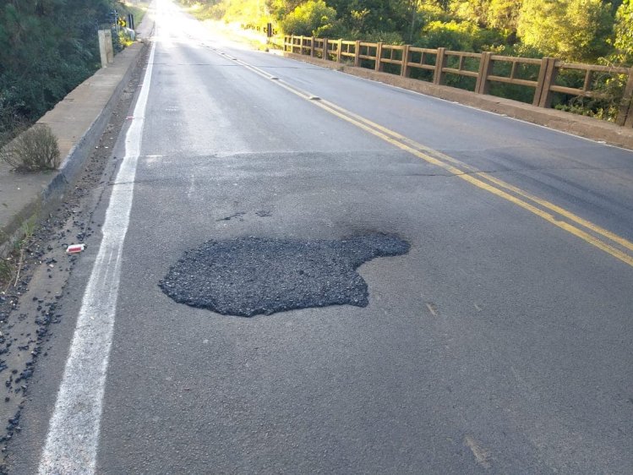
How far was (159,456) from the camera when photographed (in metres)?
2.44

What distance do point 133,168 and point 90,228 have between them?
7.16 ft

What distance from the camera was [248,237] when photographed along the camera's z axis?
4.82m

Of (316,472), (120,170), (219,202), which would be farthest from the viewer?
(120,170)

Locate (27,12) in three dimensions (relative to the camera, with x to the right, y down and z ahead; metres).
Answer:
(-7.86, -6.12, 14.73)

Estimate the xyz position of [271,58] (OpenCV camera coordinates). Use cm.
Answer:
(-259, -1034, 3135)

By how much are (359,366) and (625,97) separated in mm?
10618

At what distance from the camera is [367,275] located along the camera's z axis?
14.0ft

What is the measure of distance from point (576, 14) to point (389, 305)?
2862 centimetres

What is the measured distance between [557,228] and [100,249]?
4289 millimetres

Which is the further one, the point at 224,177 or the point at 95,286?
the point at 224,177

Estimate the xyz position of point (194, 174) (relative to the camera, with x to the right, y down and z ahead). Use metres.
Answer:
(-1.52, -0.78, 6.75)

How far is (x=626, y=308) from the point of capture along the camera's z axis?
3.92 metres

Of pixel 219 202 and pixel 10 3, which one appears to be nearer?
pixel 219 202

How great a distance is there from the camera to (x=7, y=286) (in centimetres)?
387

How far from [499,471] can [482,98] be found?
44.7 feet

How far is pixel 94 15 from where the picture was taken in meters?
22.0

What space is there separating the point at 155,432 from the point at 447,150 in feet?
23.3

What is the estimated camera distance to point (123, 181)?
6435 millimetres

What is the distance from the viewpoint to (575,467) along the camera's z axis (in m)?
2.49

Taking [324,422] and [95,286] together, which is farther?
[95,286]

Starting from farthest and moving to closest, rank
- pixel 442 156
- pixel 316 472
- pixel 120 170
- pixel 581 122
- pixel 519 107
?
pixel 519 107 > pixel 581 122 > pixel 442 156 > pixel 120 170 > pixel 316 472

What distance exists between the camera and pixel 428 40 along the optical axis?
97.2 feet
